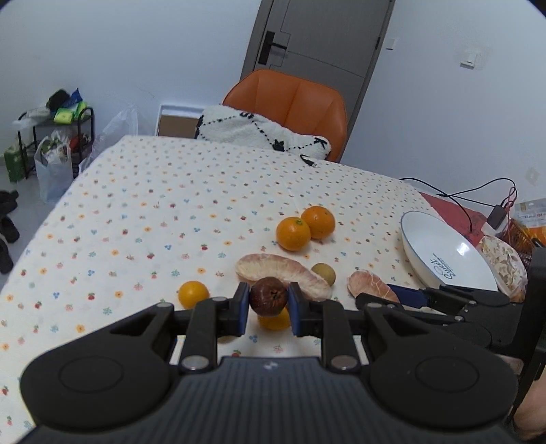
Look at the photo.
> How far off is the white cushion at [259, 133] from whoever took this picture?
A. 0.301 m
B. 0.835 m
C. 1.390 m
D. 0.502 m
B
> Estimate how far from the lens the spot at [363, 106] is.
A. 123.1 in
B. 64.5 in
B
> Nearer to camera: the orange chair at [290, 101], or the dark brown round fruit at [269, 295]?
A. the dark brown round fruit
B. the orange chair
A
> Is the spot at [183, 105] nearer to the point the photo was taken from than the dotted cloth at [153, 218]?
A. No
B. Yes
A
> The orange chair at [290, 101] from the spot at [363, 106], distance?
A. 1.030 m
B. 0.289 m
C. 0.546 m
A
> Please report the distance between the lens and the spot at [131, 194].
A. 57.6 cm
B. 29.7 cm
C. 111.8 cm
B
